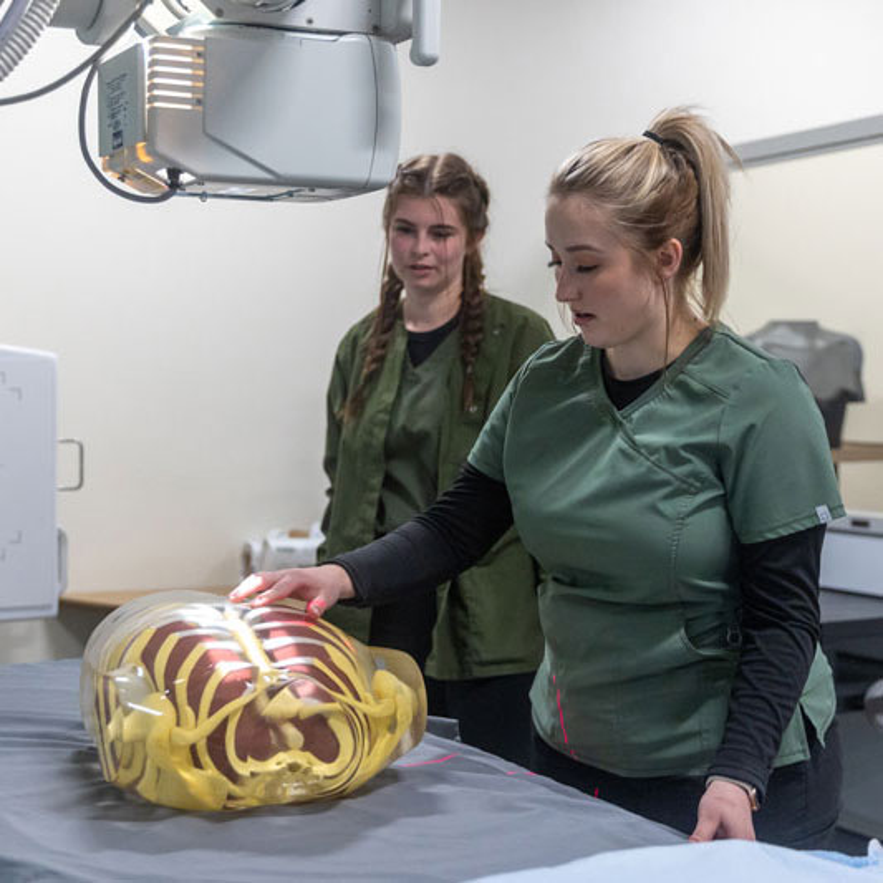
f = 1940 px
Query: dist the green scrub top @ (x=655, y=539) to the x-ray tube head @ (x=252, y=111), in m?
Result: Roughly 0.75 meters.
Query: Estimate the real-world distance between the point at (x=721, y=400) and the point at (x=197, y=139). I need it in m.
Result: Roughly 0.75 meters.
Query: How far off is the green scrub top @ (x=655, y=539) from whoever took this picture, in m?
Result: Roughly 2.53 meters.
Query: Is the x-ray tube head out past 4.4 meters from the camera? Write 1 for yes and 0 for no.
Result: 0
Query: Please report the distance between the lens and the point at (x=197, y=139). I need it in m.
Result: Roughly 2.36 meters.
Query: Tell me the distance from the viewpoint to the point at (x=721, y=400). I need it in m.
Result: Roughly 2.54 meters.
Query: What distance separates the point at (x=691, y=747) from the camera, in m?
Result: Roughly 2.57 meters.
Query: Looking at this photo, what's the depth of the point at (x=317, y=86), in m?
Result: Roughly 2.41 meters.
